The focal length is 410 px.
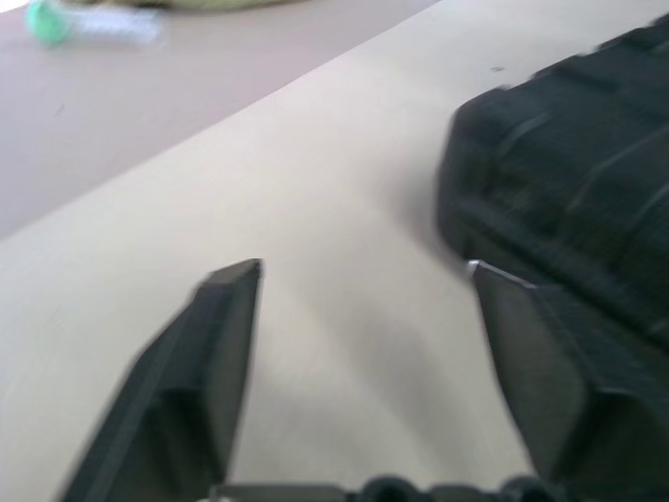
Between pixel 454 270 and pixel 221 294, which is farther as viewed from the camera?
pixel 454 270

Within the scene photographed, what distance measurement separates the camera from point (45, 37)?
28.6 centimetres

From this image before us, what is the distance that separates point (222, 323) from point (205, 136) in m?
0.164

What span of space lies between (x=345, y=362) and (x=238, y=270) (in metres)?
0.050

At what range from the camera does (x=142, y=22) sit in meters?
0.297

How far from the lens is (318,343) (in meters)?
0.129

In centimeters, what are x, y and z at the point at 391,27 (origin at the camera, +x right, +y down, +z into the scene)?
(4.0, -15.7, 28.7)

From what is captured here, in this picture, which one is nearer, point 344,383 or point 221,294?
point 221,294

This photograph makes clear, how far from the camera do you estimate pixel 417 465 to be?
104 millimetres

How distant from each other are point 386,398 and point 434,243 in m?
0.065

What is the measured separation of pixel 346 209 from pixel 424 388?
0.259 ft

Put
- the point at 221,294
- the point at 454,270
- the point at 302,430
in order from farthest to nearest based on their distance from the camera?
the point at 454,270, the point at 302,430, the point at 221,294

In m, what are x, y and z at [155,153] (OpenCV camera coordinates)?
(-0.089, -0.049, 0.205)

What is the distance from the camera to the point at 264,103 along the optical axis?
22.8 cm

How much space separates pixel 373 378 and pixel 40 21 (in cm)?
33.0

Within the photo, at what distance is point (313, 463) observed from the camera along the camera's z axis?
0.104 metres

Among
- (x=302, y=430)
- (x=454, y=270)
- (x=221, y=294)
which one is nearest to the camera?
(x=221, y=294)

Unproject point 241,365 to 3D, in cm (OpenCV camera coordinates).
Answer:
(-1.8, 2.2, 8.1)

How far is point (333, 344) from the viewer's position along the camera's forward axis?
0.129 metres

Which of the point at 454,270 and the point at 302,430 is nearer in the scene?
the point at 302,430

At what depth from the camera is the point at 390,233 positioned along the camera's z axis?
0.527 feet

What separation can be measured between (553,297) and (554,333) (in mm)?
11

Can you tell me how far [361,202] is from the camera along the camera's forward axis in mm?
172
